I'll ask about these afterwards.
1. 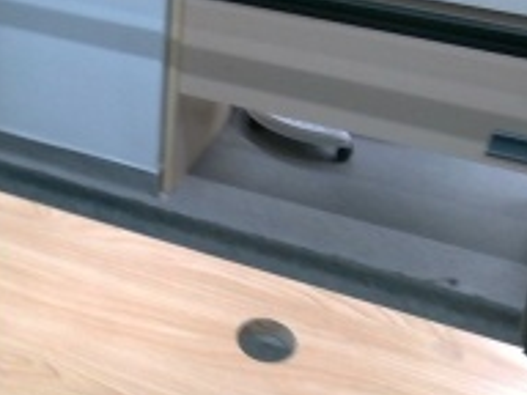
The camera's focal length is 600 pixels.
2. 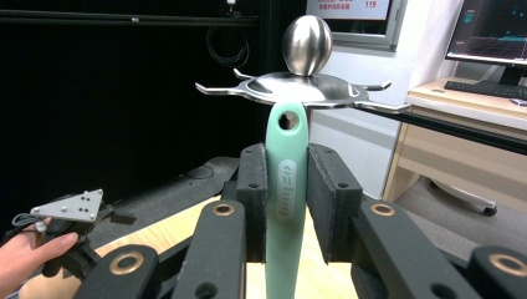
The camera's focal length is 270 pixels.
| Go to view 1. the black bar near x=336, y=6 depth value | 103 cm |
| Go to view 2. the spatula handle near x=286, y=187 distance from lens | 11 cm |
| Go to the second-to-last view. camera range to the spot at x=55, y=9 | 150 cm |
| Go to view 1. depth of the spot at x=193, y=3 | 146 cm |
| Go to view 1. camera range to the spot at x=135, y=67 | 153 cm |
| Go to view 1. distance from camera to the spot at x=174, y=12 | 146 cm |
